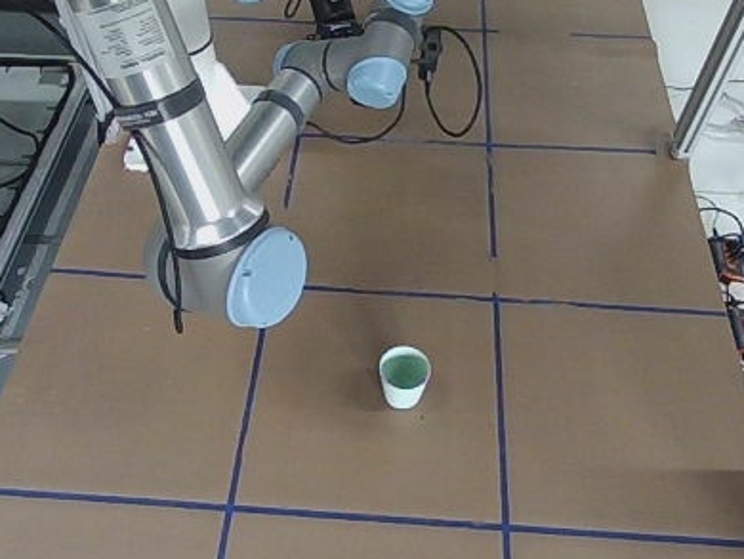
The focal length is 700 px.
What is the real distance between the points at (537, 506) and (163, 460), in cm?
55.9
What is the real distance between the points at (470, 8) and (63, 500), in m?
1.450
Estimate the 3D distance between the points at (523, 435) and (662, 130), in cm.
79.2
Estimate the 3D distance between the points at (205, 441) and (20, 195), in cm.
166.6
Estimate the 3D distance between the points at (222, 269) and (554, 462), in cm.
59.7
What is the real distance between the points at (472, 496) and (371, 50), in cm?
65.2
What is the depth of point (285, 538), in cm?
99.8
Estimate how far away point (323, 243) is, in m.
1.308
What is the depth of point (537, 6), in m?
1.768
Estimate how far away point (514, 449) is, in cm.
107.6
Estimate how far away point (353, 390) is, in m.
1.130
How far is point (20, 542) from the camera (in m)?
0.997
